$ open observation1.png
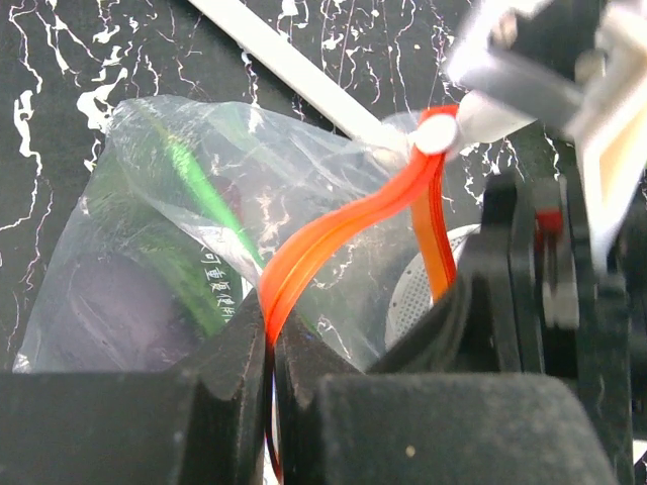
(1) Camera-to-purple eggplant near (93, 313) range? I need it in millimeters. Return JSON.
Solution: {"answer_mm": 280}
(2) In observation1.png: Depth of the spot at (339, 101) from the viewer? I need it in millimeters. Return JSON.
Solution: {"answer_mm": 354}
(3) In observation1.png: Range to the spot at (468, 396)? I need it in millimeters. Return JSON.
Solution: {"answer_mm": 34}
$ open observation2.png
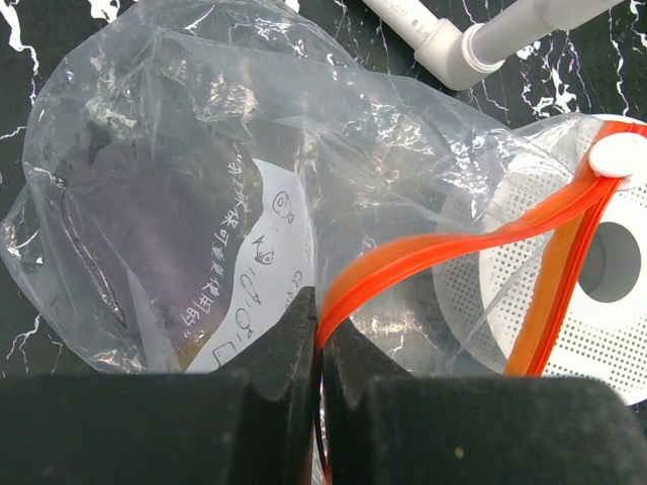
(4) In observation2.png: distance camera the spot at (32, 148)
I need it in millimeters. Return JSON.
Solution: {"answer_mm": 272}
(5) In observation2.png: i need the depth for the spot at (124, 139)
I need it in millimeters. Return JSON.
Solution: {"answer_mm": 266}
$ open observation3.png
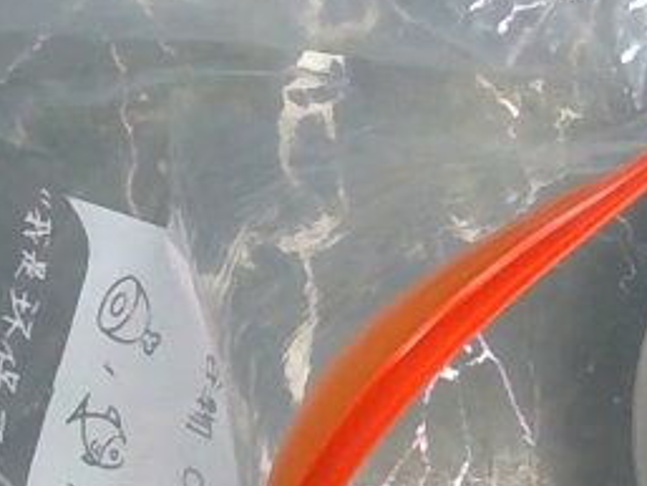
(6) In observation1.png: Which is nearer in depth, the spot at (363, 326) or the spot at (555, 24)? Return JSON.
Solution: {"answer": "spot at (555, 24)"}
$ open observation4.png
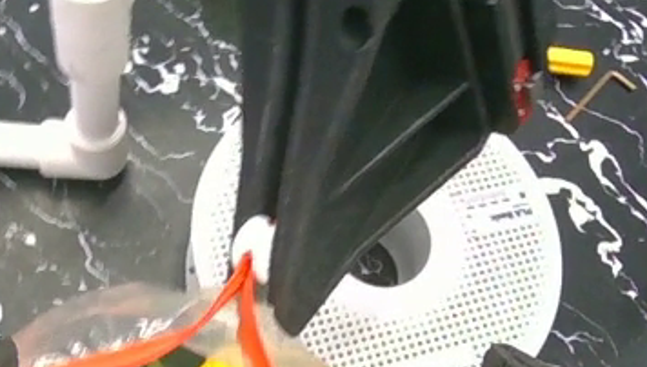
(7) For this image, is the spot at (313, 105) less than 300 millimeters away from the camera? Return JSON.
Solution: {"answer": true}
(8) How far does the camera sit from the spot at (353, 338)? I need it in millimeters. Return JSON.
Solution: {"answer_mm": 389}
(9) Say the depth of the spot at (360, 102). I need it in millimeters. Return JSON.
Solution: {"answer_mm": 195}
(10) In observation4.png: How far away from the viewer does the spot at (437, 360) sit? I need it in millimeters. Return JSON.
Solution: {"answer_mm": 393}
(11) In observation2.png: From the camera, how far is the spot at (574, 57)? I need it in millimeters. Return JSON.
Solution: {"answer_mm": 361}
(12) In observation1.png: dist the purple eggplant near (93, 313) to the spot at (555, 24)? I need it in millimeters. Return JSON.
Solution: {"answer_mm": 289}
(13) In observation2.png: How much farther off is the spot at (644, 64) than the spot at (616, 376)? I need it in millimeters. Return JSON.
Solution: {"answer_mm": 86}
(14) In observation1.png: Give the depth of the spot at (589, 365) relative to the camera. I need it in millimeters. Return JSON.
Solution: {"answer_mm": 114}
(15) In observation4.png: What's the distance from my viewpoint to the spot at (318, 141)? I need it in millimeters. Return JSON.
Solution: {"answer_mm": 189}
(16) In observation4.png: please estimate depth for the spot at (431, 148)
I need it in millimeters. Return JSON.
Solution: {"answer_mm": 221}
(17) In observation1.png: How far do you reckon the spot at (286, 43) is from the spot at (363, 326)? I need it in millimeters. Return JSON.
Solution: {"answer_mm": 237}
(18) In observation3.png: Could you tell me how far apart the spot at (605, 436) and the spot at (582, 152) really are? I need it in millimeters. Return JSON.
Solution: {"answer_mm": 79}
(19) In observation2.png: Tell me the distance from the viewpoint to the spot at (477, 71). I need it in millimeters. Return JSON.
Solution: {"answer_mm": 291}
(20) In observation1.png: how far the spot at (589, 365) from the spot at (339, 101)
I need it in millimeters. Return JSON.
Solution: {"answer_mm": 285}
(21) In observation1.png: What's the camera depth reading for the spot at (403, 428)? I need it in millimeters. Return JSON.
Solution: {"answer_mm": 31}
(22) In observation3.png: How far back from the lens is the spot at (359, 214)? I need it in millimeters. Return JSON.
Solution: {"answer_mm": 287}
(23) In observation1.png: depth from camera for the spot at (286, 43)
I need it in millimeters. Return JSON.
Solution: {"answer_mm": 349}
